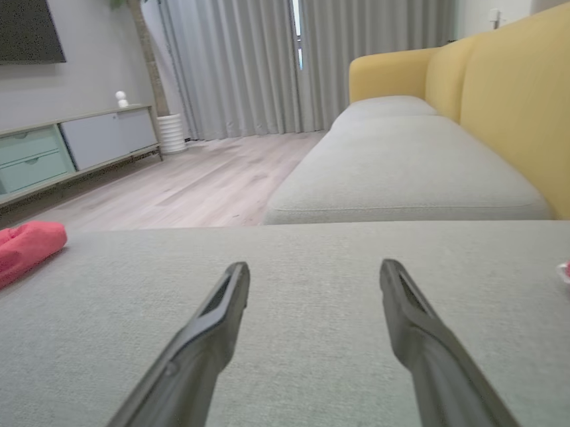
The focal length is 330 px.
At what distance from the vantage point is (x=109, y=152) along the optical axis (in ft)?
8.418

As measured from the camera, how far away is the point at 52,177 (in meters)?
2.160

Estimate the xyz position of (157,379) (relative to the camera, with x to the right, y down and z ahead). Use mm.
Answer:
(-26, 34, 65)

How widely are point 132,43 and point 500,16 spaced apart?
309.8 centimetres

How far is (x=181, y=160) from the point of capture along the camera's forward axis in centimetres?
311.5

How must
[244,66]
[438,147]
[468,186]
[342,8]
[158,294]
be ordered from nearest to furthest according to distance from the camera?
1. [158,294]
2. [468,186]
3. [438,147]
4. [342,8]
5. [244,66]

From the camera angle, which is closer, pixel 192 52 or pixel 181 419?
pixel 181 419

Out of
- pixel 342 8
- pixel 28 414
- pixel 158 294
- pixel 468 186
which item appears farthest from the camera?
pixel 342 8

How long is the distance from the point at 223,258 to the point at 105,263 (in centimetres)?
16.2

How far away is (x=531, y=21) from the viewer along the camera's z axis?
812mm

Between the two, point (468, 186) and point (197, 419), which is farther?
point (468, 186)

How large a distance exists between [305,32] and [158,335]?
12.220ft

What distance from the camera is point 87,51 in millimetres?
2874

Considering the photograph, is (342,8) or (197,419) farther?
(342,8)

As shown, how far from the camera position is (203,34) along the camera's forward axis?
12.223 ft

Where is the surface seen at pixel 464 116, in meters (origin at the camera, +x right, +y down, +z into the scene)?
(0.755, -0.406, 1.352)

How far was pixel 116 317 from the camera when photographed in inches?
12.20

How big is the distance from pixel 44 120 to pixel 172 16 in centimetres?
195.2

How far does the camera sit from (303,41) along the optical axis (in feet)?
11.440

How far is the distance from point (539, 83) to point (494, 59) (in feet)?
1.361

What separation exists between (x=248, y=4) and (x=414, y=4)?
1622 millimetres

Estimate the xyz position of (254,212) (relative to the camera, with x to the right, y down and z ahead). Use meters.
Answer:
(-0.149, -0.003, 1.627)

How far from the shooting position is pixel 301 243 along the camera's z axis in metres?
0.404
